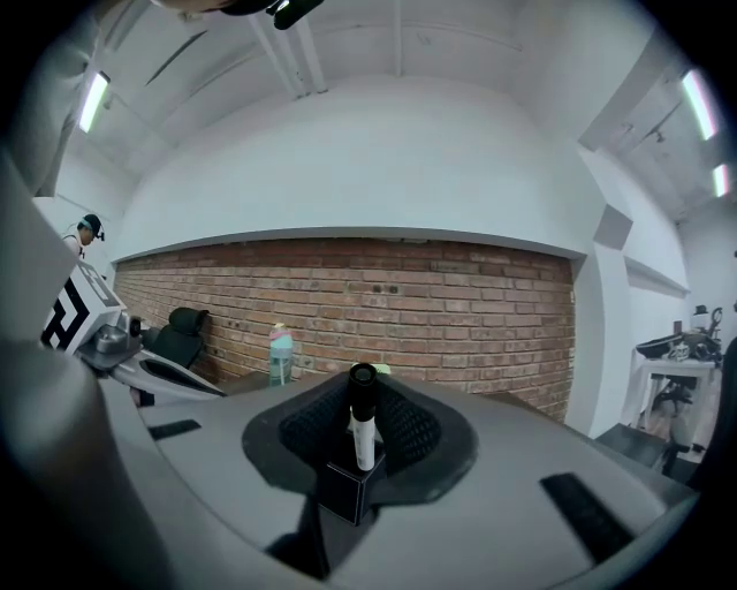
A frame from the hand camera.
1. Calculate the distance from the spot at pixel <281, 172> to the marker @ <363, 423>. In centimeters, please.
108.0 cm
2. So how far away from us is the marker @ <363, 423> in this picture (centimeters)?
11.1 cm
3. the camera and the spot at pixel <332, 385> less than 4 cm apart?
no
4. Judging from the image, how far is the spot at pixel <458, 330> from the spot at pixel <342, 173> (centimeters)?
88.2 cm
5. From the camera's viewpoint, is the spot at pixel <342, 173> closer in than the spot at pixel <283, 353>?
no
